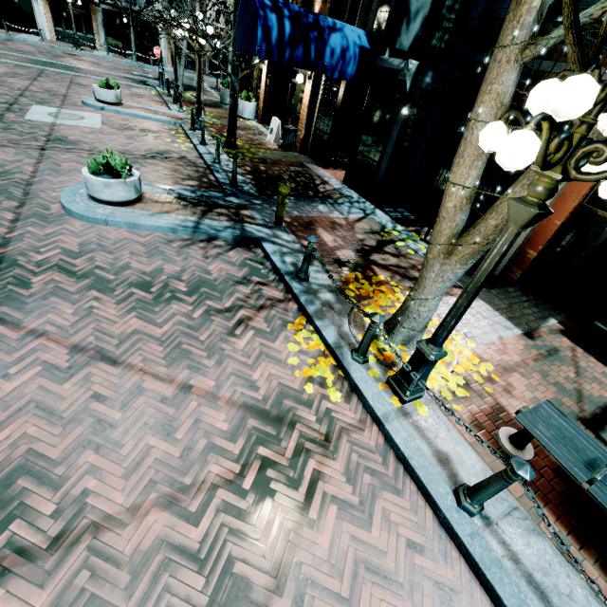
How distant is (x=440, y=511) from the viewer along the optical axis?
303 centimetres

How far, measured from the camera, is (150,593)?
2252 mm

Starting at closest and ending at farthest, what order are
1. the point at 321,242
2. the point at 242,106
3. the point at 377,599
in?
1. the point at 377,599
2. the point at 321,242
3. the point at 242,106

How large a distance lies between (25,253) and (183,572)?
202 inches

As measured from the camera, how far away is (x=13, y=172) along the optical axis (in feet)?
22.3

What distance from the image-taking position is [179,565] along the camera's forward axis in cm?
240

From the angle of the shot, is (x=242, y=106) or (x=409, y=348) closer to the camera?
(x=409, y=348)

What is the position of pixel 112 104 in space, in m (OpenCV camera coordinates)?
(-8.22, -8.54, 13.05)

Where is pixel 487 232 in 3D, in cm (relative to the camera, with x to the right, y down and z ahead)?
(216, -83, 357)

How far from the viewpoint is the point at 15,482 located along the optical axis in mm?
2584

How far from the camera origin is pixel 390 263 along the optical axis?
7.03 metres

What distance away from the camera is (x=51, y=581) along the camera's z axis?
7.18 ft

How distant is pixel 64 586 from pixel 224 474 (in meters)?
1.28

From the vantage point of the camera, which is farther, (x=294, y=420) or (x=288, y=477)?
(x=294, y=420)

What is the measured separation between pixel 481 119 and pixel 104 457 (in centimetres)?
512

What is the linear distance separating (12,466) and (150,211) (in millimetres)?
5091

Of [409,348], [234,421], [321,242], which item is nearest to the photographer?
[234,421]

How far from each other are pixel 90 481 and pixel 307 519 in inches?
78.2

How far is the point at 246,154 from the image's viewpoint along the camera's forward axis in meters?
11.4

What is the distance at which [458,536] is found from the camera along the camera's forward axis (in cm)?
288

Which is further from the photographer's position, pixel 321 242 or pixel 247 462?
pixel 321 242

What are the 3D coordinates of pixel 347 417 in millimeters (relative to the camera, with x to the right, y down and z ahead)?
(547, 1417, 3762)

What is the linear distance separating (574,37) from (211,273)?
17.0 ft
